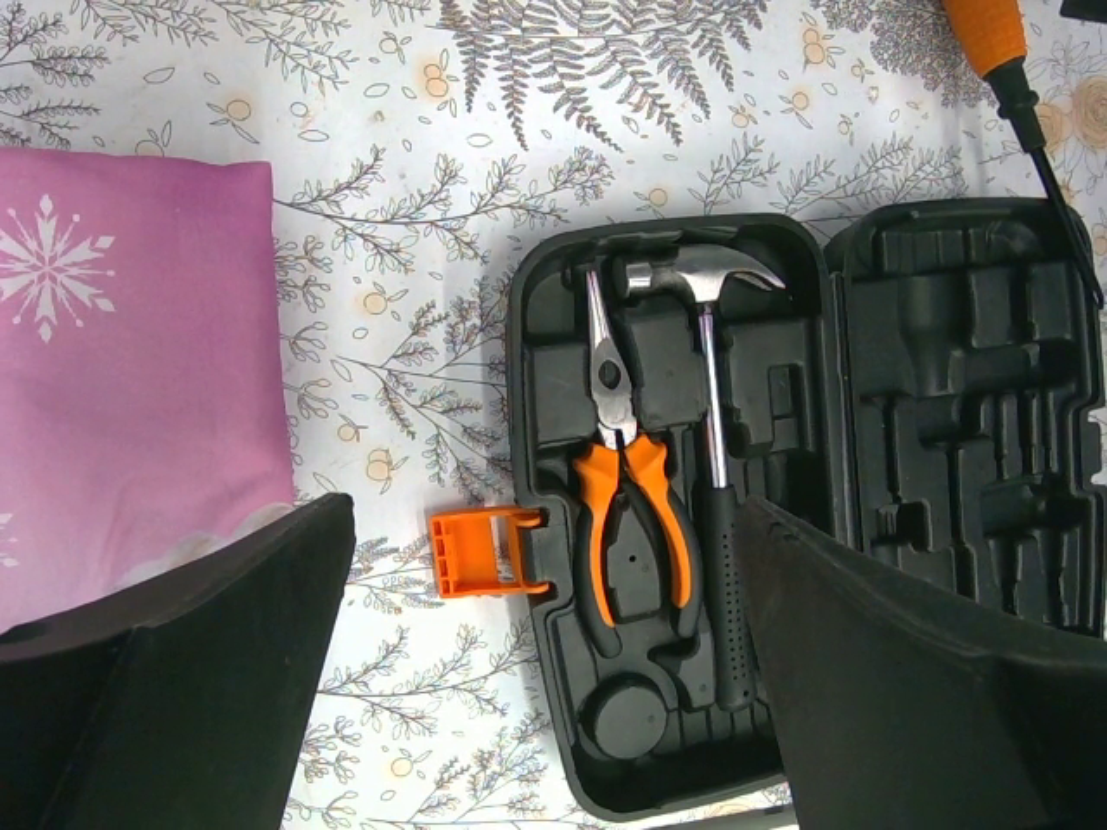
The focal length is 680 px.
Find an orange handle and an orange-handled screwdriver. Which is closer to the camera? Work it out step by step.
Orange handle: pixel (644, 453), depth ≈ 28.3 cm
Orange-handled screwdriver: pixel (990, 33), depth ≈ 31.2 cm
Compare the depths: 28.3 < 31.2
Answer: orange handle
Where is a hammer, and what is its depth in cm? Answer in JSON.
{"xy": [697, 272], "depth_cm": 28.5}
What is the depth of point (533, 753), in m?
0.310
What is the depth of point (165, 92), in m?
0.253
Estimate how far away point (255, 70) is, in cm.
26.0
